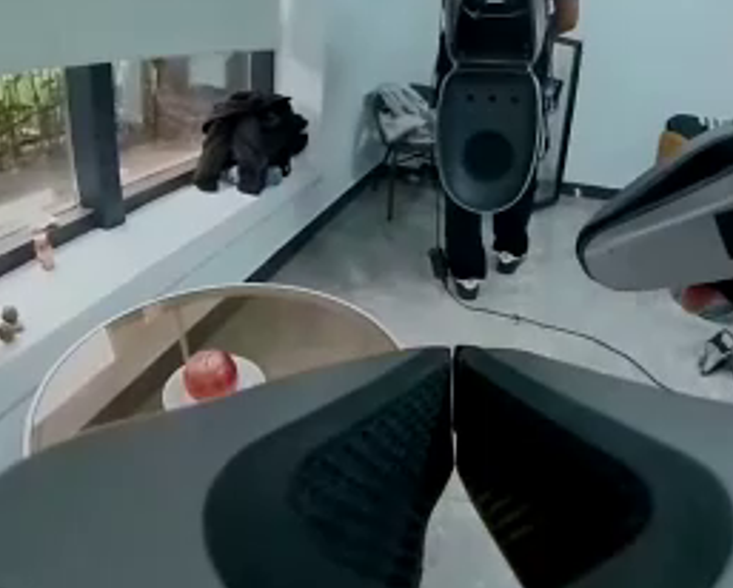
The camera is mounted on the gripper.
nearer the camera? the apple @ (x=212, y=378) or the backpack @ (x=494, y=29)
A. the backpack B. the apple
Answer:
B
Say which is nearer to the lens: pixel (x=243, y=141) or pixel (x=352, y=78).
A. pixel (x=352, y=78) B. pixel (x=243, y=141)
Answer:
B
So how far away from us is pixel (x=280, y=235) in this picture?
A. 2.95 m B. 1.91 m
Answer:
B
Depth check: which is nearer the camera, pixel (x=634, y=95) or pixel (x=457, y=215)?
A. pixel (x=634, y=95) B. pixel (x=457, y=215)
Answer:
B
